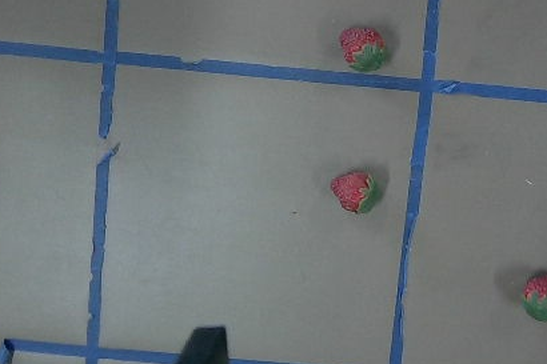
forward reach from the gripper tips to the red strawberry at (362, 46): 29 centimetres
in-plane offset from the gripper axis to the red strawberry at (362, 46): 2 centimetres to the left, 8 centimetres up
